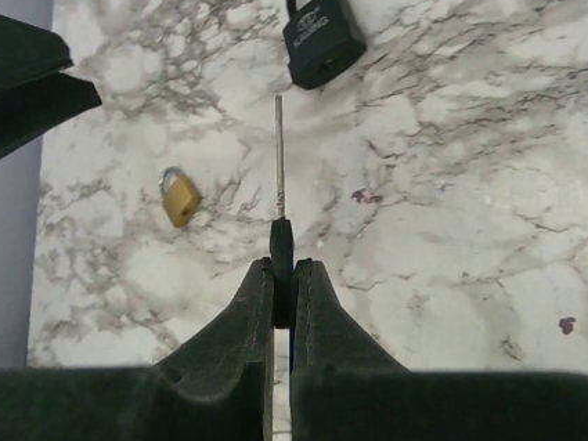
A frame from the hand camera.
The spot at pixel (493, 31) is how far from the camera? The camera is 31 centimeters from the spot at pixel (493, 31).
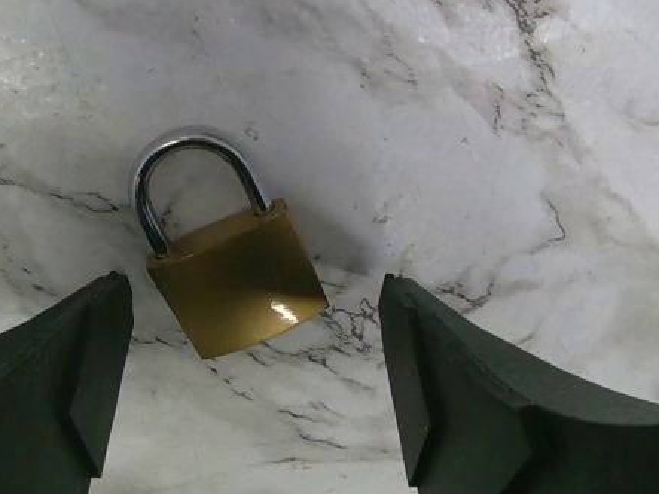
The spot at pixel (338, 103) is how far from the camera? The camera is 14 centimeters from the spot at pixel (338, 103).
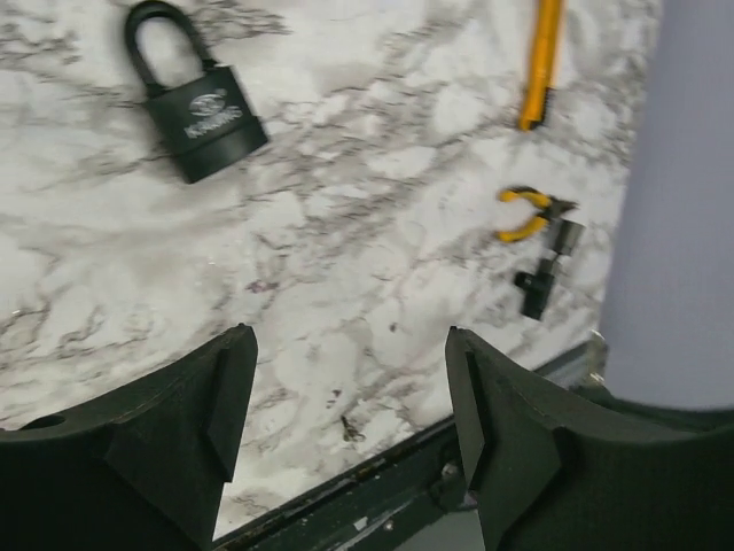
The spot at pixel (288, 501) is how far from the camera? The camera is 40 centimeters from the spot at pixel (288, 501).
